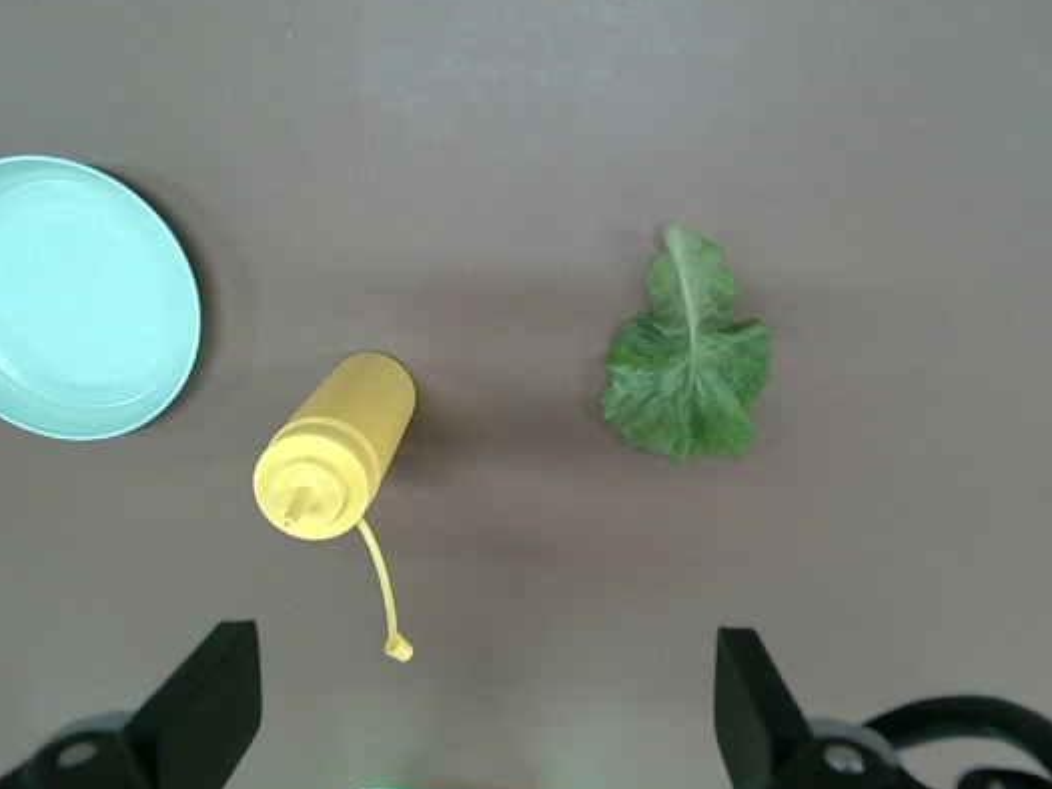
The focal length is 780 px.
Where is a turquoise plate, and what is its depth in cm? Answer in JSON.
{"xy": [53, 283], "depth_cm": 54.4}
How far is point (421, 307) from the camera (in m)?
0.547
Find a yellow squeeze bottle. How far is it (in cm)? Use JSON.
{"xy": [321, 469], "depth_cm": 39.6}
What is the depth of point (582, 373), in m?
0.558
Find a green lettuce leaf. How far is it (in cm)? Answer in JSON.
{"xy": [686, 367], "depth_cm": 53.7}
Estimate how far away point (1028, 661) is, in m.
0.612
